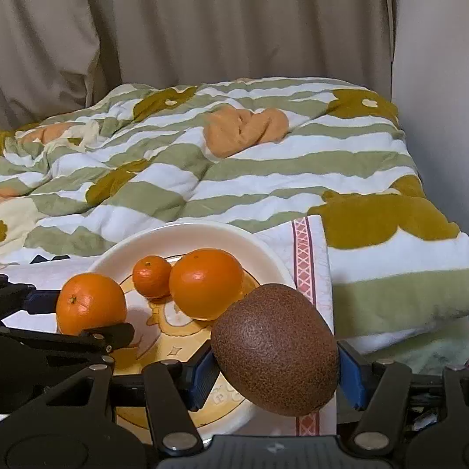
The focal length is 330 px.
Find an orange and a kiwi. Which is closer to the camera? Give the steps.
Orange: at (208, 277), depth ~ 23.2 cm
Kiwi: at (273, 346), depth ~ 11.6 cm
Depths: 11.6 < 23.2
Answer: kiwi
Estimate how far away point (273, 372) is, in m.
0.114
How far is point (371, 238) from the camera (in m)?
0.427
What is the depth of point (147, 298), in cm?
27.0
